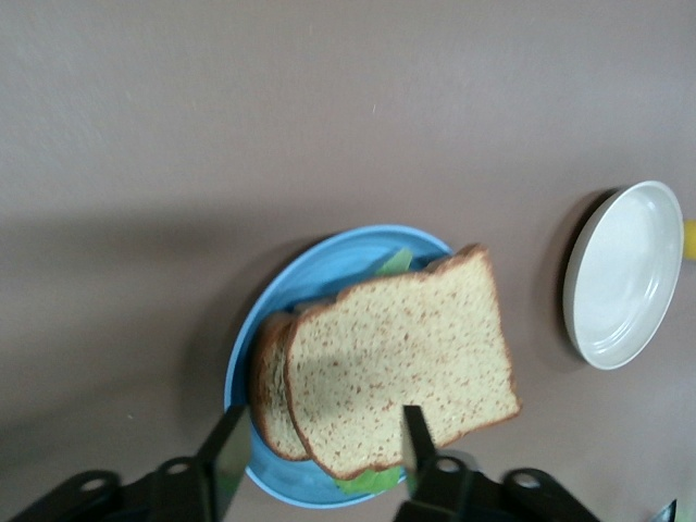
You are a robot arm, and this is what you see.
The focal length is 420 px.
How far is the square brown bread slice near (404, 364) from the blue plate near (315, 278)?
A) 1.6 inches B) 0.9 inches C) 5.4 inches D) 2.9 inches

D)

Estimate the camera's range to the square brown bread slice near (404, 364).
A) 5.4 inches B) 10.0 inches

B)

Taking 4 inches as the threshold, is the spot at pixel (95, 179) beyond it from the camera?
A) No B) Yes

B)

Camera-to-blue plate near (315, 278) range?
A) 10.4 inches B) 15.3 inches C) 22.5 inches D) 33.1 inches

A)

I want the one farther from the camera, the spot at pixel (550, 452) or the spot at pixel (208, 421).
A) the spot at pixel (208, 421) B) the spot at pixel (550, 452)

B)

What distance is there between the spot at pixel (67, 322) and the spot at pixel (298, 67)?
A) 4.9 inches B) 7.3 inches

B)

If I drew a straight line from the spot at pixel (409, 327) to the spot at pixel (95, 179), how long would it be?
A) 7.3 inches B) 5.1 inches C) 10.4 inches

A)

